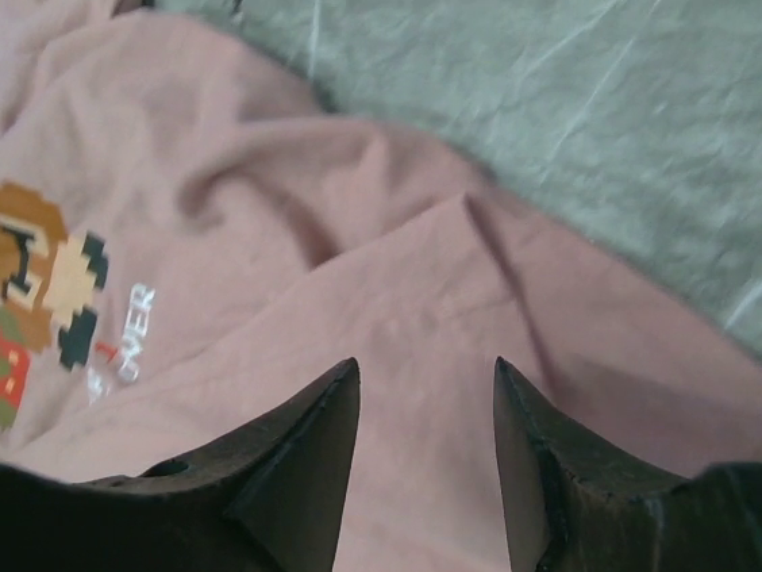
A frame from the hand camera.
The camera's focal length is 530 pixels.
The pink cloth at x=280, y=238 lies ahead of the gripper tips, along the gripper axis, by 79 millimeters.
I need to move sideways to line up with the graphic at x=52, y=269, and the move is 224 millimeters left.
In this image, the pink cloth sits on the gripper's left.
